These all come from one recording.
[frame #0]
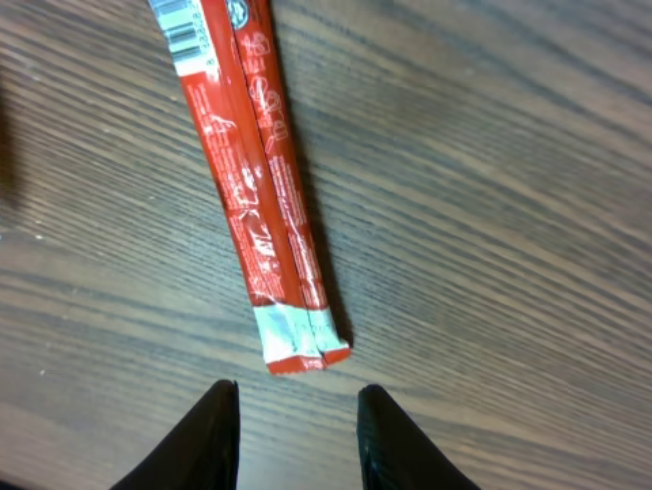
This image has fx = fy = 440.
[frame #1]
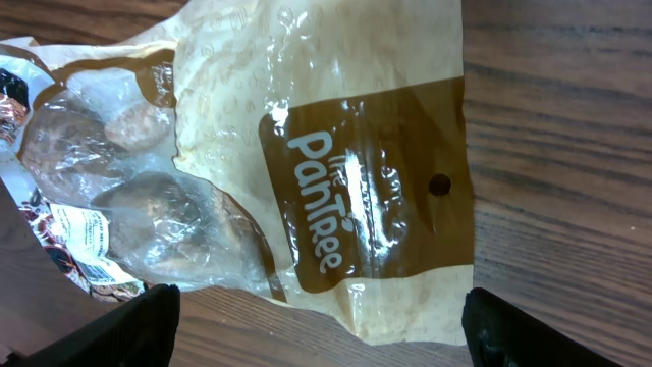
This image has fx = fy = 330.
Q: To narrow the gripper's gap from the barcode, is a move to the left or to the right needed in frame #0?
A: left
